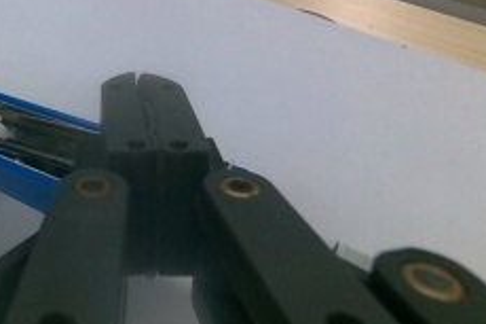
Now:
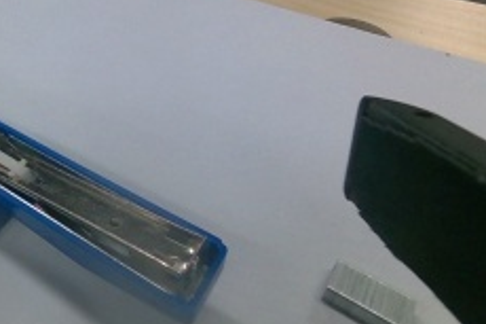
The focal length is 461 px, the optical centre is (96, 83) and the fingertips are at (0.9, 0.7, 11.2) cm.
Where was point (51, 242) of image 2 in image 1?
[36, 204]
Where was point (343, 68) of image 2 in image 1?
[310, 51]
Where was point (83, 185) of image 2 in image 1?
[72, 130]
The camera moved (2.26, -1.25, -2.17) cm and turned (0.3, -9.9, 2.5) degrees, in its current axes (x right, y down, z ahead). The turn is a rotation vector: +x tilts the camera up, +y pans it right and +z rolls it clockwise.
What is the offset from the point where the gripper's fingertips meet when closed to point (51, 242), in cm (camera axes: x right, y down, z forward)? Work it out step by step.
Same point in image 1: (36, 204)
Lens distortion: small
Without the rotation = (36, 204) rotated by (-0.3, 9.9, -2.5) degrees = (121, 207)
Shift in x = 121 − 51 = 70 px
Pixels from centre = 121 − 96 = 25 px
Depth = (focal length × move right − pixels from centre × move ahead) / shift = (461 × 2.26 − 25 × (-2.17)) / 70 = (1041.86 − (-54.25)) / 70 = 1096.11 / 70 = 15.7 cm
Right of the camera = (x − centre x) × depth / focal length = (51 − 96) × 15.7 / 461 = -1.5 cm
Down from the camera = (y − centre y) × depth / focal length = (242 − 83) × 15.7 / 461 = 5.4 cm
From the fingertips = (right, down, depth) − fingertips = (-1.5, 5.4, 15.7) − (0.9, 0.7, 11.2) = (-2.4, 4.7, 4.5) cm
Is that point where the fingertips would close? no
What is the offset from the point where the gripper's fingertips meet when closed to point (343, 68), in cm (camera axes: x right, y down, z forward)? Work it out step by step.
Same point in image 1: (310, 51)
Lens distortion: small
Without the rotation = (310, 51) rotated by (-0.3, 9.9, -2.5) degrees = (414, 38)
Shift in x = 414 − 343 = 71 px
Pixels from centre = 414 − 96 = 318 px
Depth = (focal length × move right − pixels from centre × move ahead) / shift = (461 × 2.26 − 318 × (-2.17)) / 71 = (1041.86 − (-690.06)) / 71 = 1731.92 / 71 = 24.4 cm
Right of the camera = (x − centre x) × depth / focal length = (343 − 96) × 24.4 / 461 = 13.1 cm
Down from the camera = (y − centre y) × depth / focal length = (68 − 83) × 24.4 / 461 = -0.8 cm
From the fingertips = (right, down, depth) − fingertips = (13.1, -0.8, 24.4) − (0.9, 0.7, 11.2) = (12.2, -1.5, 13.2) cm
Is that point where the fingertips would close? no
